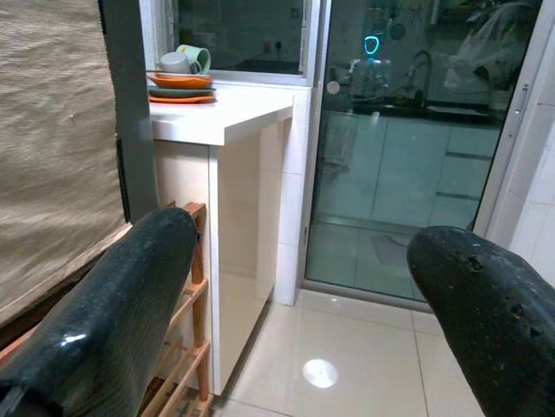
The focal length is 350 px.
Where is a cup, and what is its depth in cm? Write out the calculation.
Pixel: (199, 58)
Edge pixels: (191, 69), (195, 47)
Size in the image = √((195 − 191)² + (69 − 47)²) = 22 px
Actual size ≈ 7.1 cm
Depth = focal length × actual size / size in the image = 350 × 7.1 / 22 = 113.0 cm
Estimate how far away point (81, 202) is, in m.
0.405
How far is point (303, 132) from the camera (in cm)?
105.8
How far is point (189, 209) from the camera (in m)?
0.676
